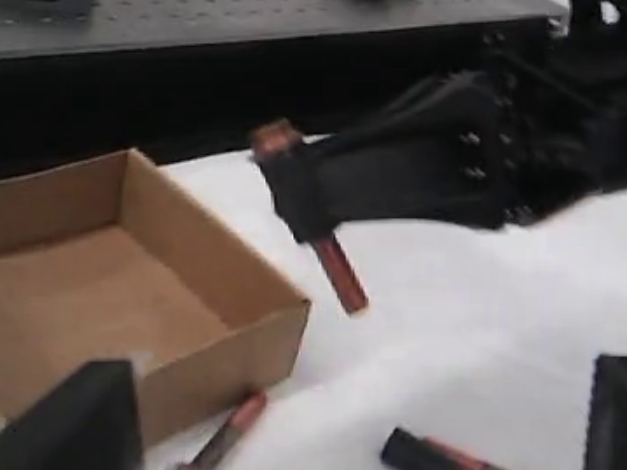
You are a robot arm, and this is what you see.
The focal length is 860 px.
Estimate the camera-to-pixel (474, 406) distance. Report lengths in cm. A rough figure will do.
45 centimeters from the camera.
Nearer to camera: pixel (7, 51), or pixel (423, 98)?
Pixel (423, 98) is closer.
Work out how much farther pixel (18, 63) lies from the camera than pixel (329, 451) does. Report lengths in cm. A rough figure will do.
Pixel (18, 63) sits 13 centimeters further back.
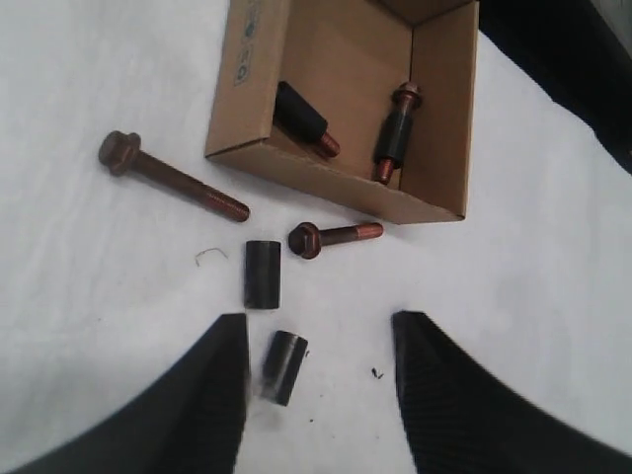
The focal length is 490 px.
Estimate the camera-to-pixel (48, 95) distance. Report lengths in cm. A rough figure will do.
20 centimeters from the camera.
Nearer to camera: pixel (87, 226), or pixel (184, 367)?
Pixel (184, 367) is closer.
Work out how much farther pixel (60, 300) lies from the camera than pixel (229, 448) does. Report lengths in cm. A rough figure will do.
Pixel (60, 300) sits 9 centimeters further back.
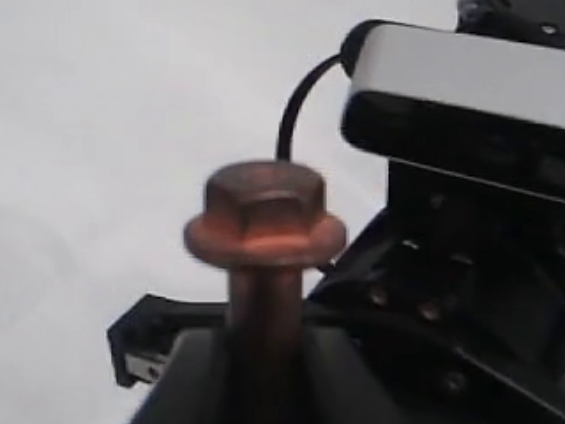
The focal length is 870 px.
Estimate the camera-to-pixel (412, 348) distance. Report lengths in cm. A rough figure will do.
20 centimeters from the camera.
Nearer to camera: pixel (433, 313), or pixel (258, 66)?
Pixel (433, 313) is closer.
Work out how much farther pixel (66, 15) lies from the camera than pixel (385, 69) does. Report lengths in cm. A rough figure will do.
Pixel (66, 15) sits 48 centimeters further back.
